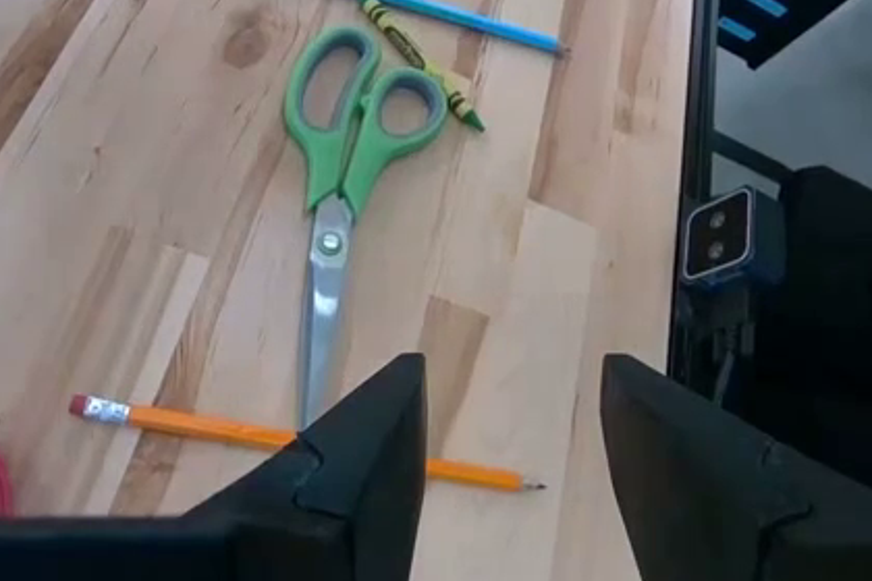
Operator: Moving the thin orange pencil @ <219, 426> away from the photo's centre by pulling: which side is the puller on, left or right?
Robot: left
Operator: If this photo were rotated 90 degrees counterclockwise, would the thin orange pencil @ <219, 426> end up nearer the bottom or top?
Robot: bottom
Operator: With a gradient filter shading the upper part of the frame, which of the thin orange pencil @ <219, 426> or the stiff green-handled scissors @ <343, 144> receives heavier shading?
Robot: the stiff green-handled scissors
